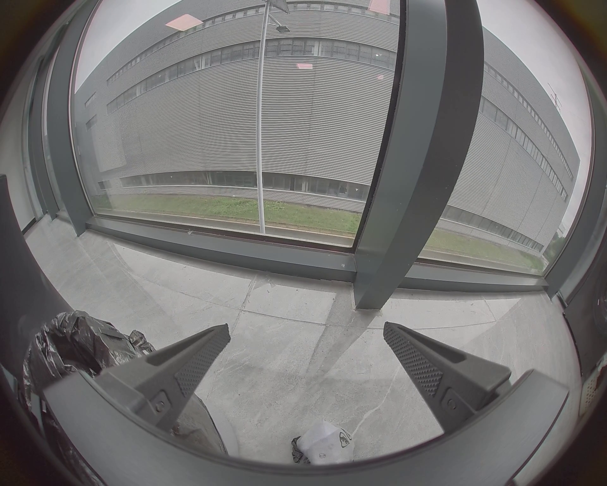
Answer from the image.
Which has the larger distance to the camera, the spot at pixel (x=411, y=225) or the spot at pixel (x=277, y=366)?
spot at pixel (x=277, y=366)
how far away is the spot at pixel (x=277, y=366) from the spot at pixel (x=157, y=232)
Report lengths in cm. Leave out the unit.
56
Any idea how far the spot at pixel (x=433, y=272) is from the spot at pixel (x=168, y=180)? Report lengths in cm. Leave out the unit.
85
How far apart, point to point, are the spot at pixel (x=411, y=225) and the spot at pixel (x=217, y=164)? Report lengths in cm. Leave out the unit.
45
